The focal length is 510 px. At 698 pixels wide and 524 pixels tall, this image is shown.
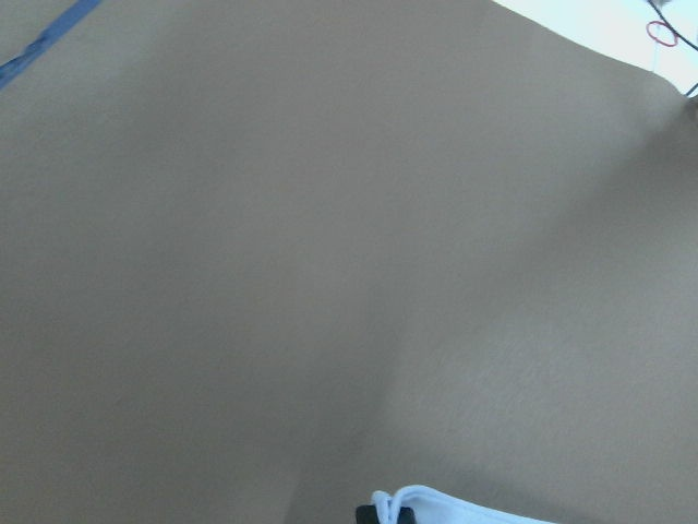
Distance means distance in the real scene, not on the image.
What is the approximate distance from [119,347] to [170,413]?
3.4 cm

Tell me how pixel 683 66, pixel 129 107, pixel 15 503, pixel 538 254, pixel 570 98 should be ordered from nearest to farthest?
pixel 15 503 < pixel 129 107 < pixel 538 254 < pixel 570 98 < pixel 683 66

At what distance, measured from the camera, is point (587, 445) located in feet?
0.761

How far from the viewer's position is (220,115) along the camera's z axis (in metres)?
0.259

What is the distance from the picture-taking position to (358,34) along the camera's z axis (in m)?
0.304

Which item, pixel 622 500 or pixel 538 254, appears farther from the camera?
pixel 538 254

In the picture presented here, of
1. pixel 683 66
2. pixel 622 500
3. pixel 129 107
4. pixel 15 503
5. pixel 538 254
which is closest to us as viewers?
pixel 15 503

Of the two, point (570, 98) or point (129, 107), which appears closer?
point (129, 107)

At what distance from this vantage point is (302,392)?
0.212 metres

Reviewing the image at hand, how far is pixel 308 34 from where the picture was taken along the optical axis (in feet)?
0.967

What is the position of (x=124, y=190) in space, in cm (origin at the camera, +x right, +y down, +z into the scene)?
(-10.2, -3.4, 23.0)

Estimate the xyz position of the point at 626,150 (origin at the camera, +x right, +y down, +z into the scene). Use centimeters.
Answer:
(17.4, -7.2, 31.8)

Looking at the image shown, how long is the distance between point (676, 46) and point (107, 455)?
17.62 inches

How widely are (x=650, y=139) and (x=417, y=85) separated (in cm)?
15.9

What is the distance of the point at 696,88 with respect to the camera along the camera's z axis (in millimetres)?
358

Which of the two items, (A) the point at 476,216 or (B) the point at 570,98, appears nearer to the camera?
(A) the point at 476,216

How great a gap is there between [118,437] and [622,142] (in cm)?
32.3

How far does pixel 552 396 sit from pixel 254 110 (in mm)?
205

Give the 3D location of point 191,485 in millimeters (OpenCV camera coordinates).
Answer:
(-59, 82, 188)

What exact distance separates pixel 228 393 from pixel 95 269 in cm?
7.7

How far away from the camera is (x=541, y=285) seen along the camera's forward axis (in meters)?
0.262

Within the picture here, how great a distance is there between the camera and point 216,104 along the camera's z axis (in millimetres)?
261

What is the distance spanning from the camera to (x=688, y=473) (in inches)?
9.37
